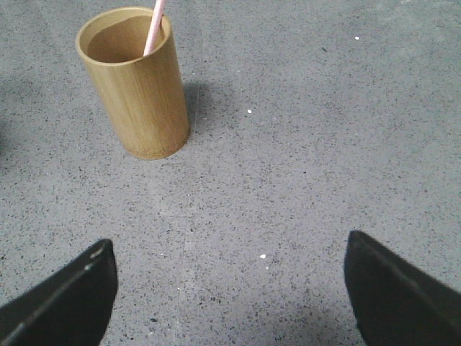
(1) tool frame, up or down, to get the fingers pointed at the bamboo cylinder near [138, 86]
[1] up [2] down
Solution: [1]
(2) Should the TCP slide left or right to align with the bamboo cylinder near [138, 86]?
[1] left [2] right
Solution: [1]
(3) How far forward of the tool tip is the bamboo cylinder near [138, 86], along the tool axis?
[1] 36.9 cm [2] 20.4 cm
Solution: [2]
